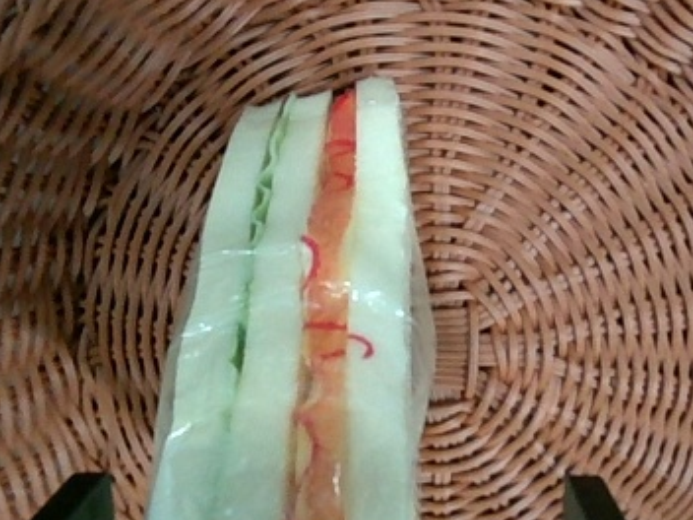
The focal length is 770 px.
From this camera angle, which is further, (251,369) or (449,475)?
(449,475)

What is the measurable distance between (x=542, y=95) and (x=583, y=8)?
0.029 m

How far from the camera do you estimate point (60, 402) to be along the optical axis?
0.243m

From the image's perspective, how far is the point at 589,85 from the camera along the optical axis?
222 mm

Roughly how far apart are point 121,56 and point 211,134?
3.5 cm

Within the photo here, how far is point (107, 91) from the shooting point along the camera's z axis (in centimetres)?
22.2

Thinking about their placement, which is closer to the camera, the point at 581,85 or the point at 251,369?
the point at 251,369

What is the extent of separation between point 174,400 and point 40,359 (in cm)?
9.7

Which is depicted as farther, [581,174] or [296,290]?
[581,174]

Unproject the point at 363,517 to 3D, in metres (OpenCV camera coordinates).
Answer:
(0.003, 0.047, 0.140)

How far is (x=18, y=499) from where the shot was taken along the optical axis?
0.231 m

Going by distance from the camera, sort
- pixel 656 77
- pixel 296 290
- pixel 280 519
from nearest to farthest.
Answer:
1. pixel 280 519
2. pixel 296 290
3. pixel 656 77

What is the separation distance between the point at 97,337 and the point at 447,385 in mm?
111

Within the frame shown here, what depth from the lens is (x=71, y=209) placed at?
0.237m

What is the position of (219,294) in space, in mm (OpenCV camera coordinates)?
(-28, 8, 174)

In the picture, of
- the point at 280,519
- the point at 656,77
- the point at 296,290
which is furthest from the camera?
the point at 656,77

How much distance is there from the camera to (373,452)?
14.7 centimetres

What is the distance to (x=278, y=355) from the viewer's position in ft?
0.521

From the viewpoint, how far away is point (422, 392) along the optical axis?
185 millimetres

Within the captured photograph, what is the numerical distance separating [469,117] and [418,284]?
6.5 centimetres

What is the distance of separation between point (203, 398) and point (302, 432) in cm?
2.3

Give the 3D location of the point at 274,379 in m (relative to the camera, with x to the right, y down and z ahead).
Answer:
(-0.014, 0.024, 0.156)

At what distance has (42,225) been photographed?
9.14 inches
